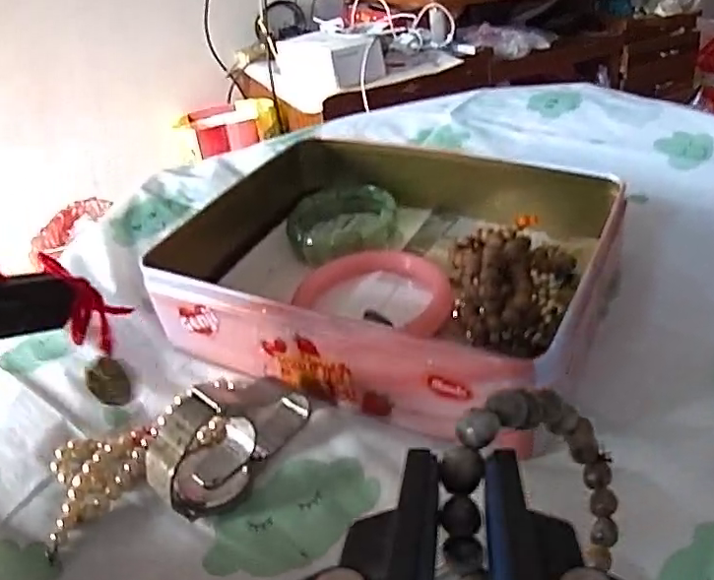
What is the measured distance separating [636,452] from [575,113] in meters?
0.323

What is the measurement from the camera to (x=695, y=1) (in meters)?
1.540

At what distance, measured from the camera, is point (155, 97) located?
1455 mm

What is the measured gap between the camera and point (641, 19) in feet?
5.053

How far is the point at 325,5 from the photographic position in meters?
1.531

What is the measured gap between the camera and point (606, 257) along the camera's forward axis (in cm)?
24.3

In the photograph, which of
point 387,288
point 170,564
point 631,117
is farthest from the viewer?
point 631,117

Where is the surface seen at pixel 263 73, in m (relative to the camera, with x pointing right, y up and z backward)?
(-0.243, 0.531, -1.414)

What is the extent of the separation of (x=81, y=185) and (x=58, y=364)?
1358 millimetres

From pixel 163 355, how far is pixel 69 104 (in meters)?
1.333

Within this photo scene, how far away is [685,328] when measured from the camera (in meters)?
0.248

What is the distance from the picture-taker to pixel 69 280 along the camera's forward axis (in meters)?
0.197

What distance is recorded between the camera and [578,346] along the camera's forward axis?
21.6cm

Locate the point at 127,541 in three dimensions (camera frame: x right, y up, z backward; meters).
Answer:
(-0.090, -0.092, -0.203)

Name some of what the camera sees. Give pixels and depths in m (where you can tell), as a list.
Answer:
- dark bead bracelet (575, 432)
- small pendant (109, 380)
- metal watch (221, 442): 0.233 m
- pink tin box (373, 368): 0.222 m
- pearl necklace (97, 477)

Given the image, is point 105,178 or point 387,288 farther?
point 105,178

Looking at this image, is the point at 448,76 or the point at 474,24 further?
the point at 474,24

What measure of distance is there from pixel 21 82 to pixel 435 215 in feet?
4.408
